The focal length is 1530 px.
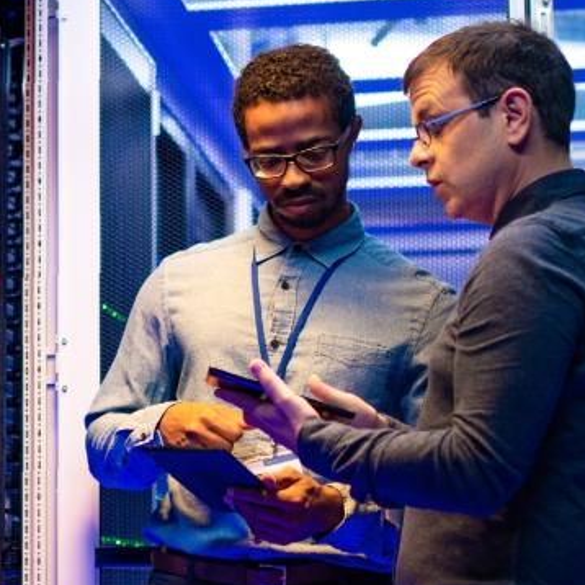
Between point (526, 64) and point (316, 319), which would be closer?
point (526, 64)

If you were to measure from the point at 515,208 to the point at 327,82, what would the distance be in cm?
77

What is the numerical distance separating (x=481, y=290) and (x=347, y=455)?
279 millimetres

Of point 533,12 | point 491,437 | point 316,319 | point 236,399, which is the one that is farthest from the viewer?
point 533,12

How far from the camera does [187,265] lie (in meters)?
2.87

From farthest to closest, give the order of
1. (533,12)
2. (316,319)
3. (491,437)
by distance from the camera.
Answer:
(533,12)
(316,319)
(491,437)

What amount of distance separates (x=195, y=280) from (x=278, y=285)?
0.16 m

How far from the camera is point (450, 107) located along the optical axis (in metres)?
2.17

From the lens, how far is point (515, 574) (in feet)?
6.36

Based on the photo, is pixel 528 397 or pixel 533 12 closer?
pixel 528 397

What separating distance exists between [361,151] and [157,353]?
3.08 ft

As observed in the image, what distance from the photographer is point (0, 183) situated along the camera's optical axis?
140 inches

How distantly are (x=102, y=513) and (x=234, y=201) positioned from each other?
779 millimetres

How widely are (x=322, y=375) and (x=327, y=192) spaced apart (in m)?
0.34

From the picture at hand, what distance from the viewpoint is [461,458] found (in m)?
1.89

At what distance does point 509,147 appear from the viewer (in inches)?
84.3

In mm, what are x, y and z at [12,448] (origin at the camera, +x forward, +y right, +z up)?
(3502, -647, -360)

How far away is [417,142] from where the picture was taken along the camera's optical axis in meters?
2.26

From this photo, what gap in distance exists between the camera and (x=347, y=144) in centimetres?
279

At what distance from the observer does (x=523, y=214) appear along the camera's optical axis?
2094 millimetres

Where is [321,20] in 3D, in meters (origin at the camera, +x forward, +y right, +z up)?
(3.60, 0.07, 0.64)

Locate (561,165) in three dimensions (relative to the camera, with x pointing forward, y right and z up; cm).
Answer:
(215, 38, 18)

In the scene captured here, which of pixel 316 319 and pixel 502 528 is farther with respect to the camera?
pixel 316 319
